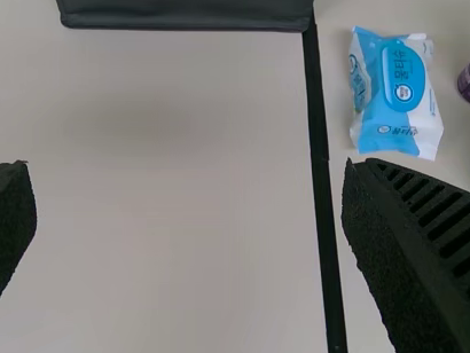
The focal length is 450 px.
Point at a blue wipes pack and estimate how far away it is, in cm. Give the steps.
Pixel: (397, 112)
Edge pixels: (396, 37), (396, 150)
Size in pixels = 150 - 37 = 113 px
Actual size ≈ 12.0 cm
Distance from the camera = focal length * actual size / size in pixels = 450 * 12.0 / 113 = 47.8 cm
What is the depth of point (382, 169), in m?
0.107
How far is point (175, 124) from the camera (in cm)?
48.7
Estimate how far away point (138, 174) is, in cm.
46.2
